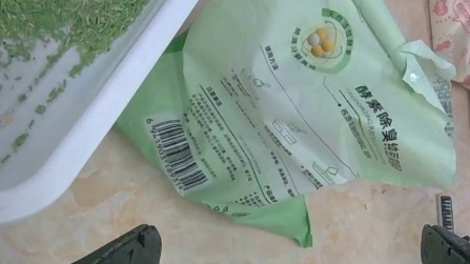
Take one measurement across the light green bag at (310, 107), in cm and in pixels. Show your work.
Actual size: about 20.7 cm
Endpoints: (196, 200), (402, 34)
Size in pixels = sqrt((402 - 196)^2 + (200 - 34)^2) = 265 px
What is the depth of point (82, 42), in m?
0.388
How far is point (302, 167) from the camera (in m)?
0.347
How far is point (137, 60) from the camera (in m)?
0.262
